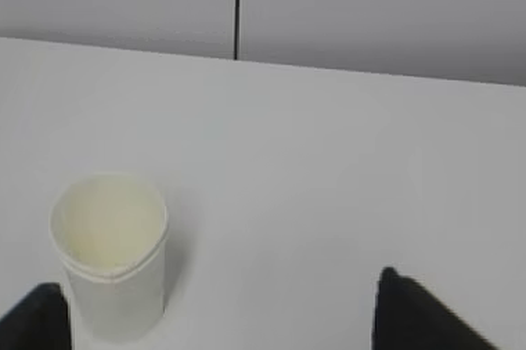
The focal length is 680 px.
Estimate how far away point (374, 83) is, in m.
0.631
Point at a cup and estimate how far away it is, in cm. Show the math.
Position in the image: (110, 216)
Opposite edges: (109, 173), (109, 341)
Size in pixels = 341 − 173 = 168 px
Physical size ≈ 10.4 cm
Depth = focal length × physical size ÷ size in pixels = 680 × 10.4 ÷ 168 = 42.1 cm
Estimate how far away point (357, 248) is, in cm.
49.1
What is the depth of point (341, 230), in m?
0.503
